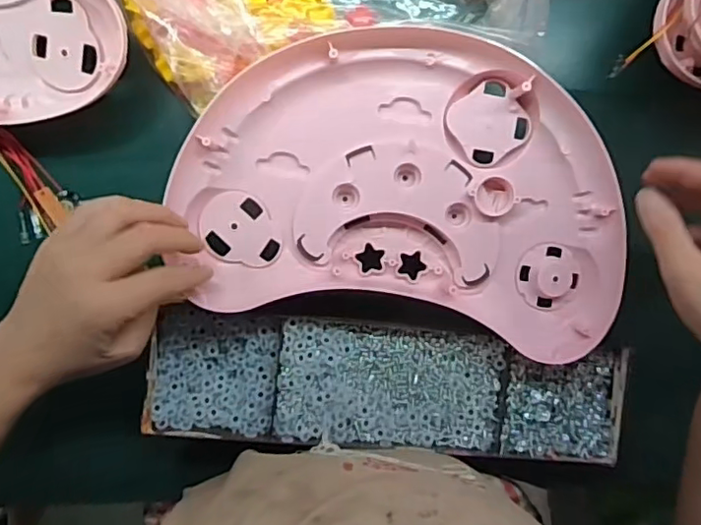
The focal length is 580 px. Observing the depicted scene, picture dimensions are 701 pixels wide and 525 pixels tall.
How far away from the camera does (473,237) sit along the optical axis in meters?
0.454

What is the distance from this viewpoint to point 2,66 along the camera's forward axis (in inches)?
17.80

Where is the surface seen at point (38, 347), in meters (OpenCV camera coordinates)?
(-0.191, 0.052, 0.359)

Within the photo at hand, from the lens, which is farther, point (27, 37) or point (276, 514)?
point (27, 37)

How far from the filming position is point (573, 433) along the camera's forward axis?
48.4cm

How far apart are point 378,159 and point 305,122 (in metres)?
0.062

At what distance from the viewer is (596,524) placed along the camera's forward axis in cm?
98.3

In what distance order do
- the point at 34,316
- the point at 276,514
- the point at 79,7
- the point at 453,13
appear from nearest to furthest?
the point at 276,514
the point at 34,316
the point at 79,7
the point at 453,13

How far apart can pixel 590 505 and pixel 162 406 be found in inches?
33.11

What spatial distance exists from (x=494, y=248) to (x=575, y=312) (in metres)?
0.082

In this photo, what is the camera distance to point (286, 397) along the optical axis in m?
0.457

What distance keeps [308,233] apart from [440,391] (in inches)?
6.62

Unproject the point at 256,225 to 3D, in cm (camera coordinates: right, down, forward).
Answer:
(-7.2, -2.9, 44.8)

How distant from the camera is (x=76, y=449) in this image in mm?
1447

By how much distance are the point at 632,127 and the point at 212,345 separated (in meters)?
0.442

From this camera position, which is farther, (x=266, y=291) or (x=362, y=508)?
(x=266, y=291)

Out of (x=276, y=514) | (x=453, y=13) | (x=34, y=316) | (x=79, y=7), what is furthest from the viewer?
(x=453, y=13)

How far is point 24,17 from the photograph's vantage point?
0.440 m

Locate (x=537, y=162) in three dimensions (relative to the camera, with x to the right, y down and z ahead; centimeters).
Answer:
(14.7, -7.9, 45.3)

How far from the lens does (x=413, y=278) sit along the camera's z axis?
1.539ft

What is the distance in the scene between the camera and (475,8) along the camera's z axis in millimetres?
481

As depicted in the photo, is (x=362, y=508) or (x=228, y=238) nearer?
(x=362, y=508)

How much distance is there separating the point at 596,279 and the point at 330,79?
25.9 cm
